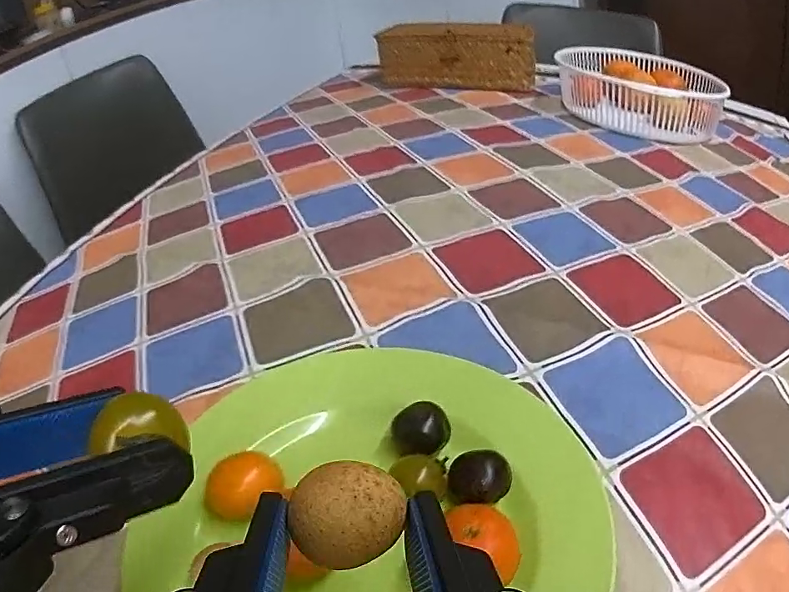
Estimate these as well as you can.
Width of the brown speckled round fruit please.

27 millimetres

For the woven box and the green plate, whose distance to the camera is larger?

The woven box

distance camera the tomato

128 millimetres

